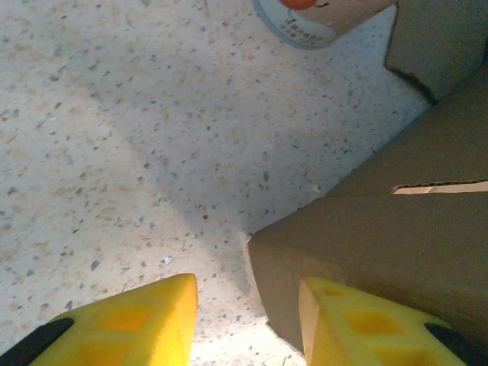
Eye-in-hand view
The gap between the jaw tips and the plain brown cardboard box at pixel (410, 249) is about 50 mm.
